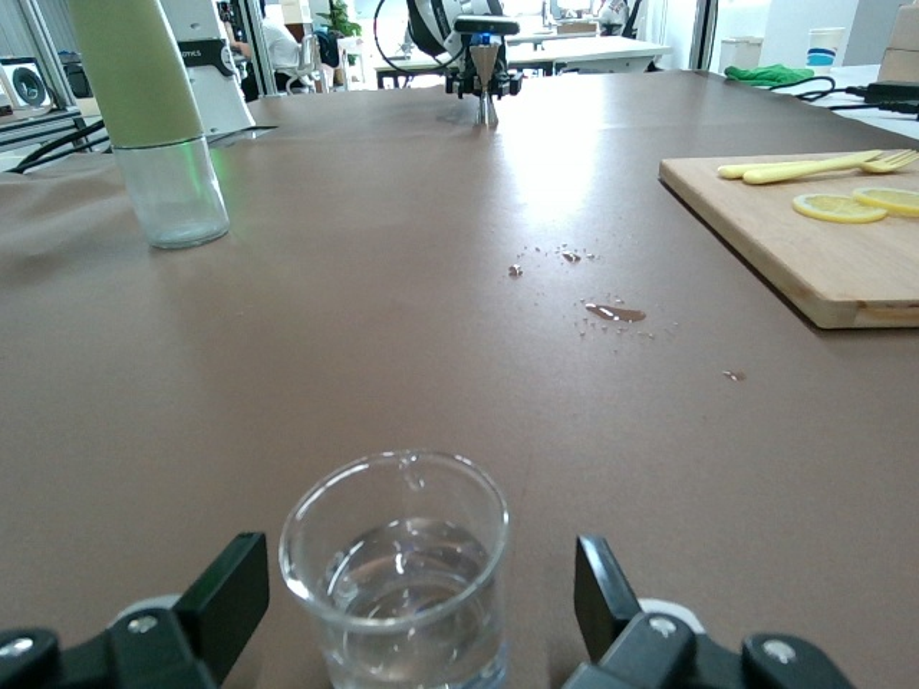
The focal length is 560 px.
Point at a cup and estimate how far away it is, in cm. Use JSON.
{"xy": [394, 546], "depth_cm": 18.4}
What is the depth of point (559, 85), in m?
1.32
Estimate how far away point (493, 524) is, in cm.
19.0
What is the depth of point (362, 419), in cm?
24.9
